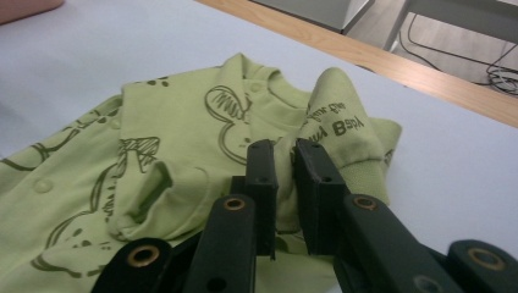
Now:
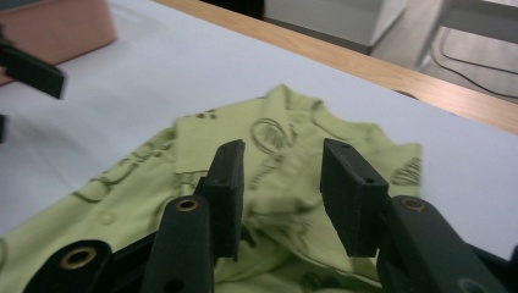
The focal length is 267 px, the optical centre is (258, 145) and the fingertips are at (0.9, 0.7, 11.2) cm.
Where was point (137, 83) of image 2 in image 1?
[85, 50]
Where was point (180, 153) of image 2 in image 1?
[126, 119]
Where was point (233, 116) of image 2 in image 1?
[187, 84]
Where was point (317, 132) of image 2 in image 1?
[272, 101]
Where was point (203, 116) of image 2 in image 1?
[154, 83]
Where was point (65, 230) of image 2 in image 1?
out of view
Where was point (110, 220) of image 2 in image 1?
[46, 188]
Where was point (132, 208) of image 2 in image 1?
[72, 175]
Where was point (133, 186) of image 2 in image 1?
[73, 153]
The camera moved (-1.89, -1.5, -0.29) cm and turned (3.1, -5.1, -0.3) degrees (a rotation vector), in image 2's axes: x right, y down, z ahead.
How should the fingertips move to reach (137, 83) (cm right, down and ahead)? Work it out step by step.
Same point in image 1: (85, 50)
Lens distortion: small
Without the rotation = (85, 50) rotated by (-3.1, 5.1, 0.3) degrees = (120, 70)
Shift in x = 120 - 137 = -17 px
Pixels from centre = 120 - 258 = -138 px
Depth = (focal length * move right - pixels from centre * move ahead) / shift = (267 * (-1.89) - (-138) * (-0.29)) / (-17) = (-504.63 - 40.02) / (-17) = -544.65 / (-17) = 32.0 cm
Right of the camera ~ -14.7 cm
Down from the camera ~ -7.6 cm
Offset = (right, down, depth) - fingertips = (-14.7, -7.6, 32.0) - (0.9, 0.7, 11.2) = (-15.6, -8.3, 20.8) cm
Between the fingers? no
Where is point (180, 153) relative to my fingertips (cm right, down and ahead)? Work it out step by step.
Same point in image 1: (126, 119)
Lens distortion: small
Without the rotation = (126, 119) rotated by (-3.1, 5.1, 0.3) degrees = (155, 134)
Shift in x = 155 - 180 = -25 px
Pixels from centre = 155 - 258 = -103 px
Depth = (focal length * move right - pixels from centre * move ahead) / shift = (267 * (-1.89) - (-103) * (-0.29)) / (-25) = (-504.63 - 29.87) / (-25) = -534.5 / (-25) = 21.4 cm
Right of the camera = (x - centre x) * depth / focal length = (180 - 258) * 21.4 / 267 = -6.3 cm
Down from the camera = (y - centre y) * depth / focal length = (153 - 145) * 21.4 / 267 = 0.6 cm
Offset = (right, down, depth) - fingertips = (-6.3, 0.6, 21.4) - (0.9, 0.7, 11.2) = (-7.2, -0.1, 10.2) cm
Between the fingers? no
